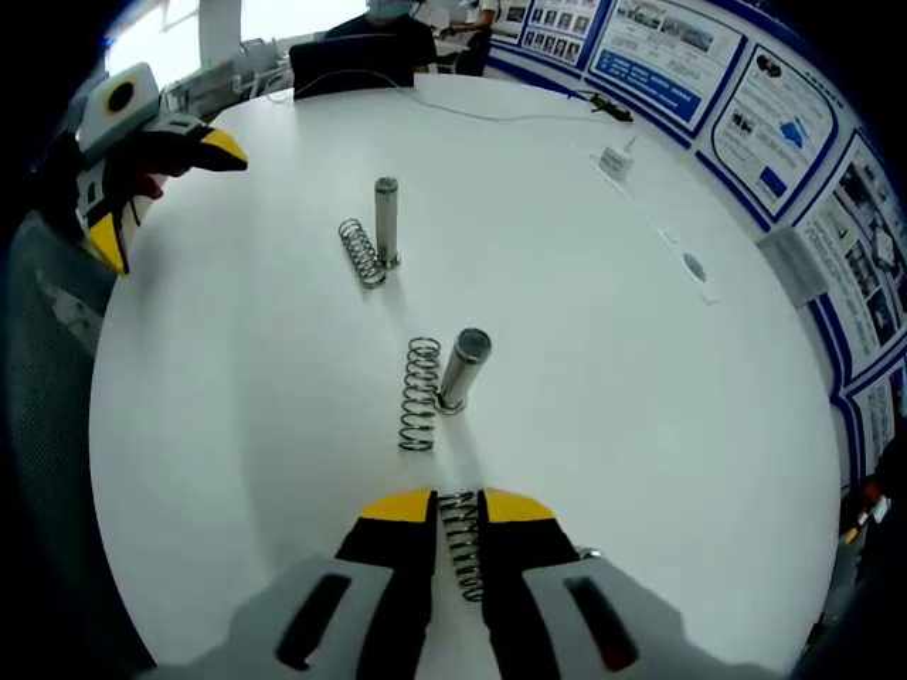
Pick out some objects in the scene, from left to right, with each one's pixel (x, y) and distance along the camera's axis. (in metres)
- metal pin: [386, 189], 0.123 m
- metal pin: [472, 347], 0.091 m

